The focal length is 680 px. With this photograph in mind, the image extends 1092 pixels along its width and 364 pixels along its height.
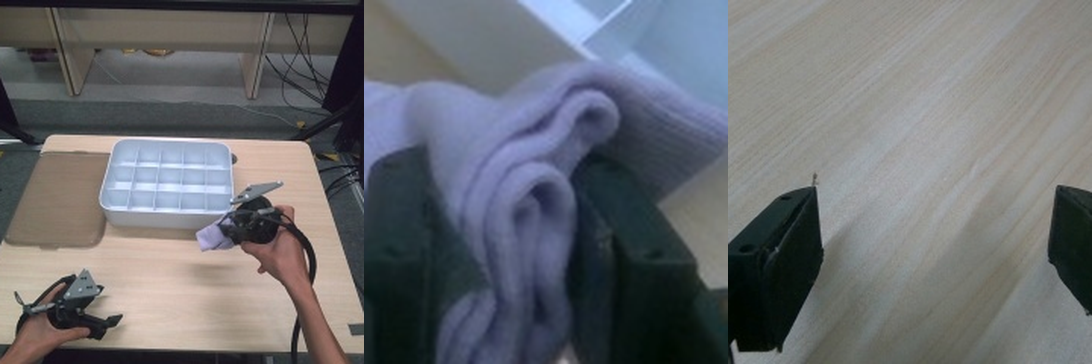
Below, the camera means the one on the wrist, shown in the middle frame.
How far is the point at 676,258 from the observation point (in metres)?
0.08

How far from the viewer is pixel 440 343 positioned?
3.31 inches

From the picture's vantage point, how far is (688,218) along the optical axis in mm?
265

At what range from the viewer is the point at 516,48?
212 millimetres

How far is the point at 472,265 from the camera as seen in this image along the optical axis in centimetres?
8.6

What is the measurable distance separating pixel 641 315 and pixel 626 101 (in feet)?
0.11

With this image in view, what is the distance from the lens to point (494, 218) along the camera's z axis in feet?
0.28

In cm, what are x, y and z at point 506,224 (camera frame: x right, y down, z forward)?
(-0.5, 0.5, 8.6)

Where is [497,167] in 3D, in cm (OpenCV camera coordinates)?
(-0.7, -0.2, 8.8)

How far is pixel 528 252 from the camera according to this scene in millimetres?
89

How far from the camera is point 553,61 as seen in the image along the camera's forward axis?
203 mm

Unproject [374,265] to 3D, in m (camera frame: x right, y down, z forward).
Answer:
(-0.018, 0.009, 0.072)

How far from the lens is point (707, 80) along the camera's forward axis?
274mm
